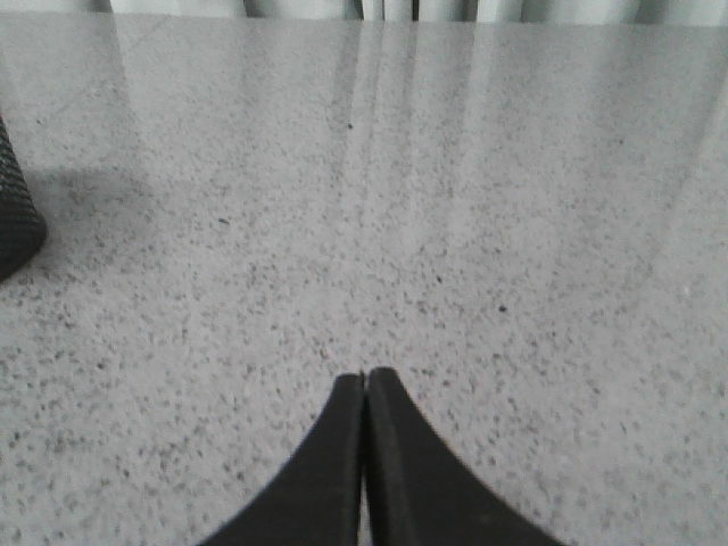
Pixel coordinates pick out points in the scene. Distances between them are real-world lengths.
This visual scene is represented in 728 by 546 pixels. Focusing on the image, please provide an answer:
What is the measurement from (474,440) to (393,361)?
0.124 ft

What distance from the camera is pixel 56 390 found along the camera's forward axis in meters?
0.17

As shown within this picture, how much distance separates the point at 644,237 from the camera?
24.8 centimetres

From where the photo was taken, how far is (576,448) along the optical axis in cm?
15.9

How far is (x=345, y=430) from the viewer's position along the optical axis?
0.290 feet

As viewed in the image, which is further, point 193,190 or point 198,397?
point 193,190

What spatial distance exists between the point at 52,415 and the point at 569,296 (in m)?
0.18

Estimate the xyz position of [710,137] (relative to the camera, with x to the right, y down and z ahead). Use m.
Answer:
(0.206, -0.075, 0.339)

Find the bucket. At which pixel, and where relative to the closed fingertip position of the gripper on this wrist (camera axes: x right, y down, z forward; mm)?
[16,211], offset (-138, -51, 103)

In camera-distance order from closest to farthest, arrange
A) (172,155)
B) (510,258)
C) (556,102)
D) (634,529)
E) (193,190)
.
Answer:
(634,529)
(510,258)
(193,190)
(172,155)
(556,102)

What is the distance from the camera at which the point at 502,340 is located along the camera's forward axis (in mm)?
193

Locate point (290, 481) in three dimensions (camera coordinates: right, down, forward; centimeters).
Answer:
(-1.0, 3.0, 7.5)

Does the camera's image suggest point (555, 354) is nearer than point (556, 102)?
Yes

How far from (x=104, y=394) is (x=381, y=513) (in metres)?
0.12

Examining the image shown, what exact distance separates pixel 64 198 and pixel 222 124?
107mm

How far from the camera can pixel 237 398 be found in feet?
0.56

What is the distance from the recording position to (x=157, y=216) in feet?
0.83

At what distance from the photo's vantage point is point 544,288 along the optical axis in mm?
217
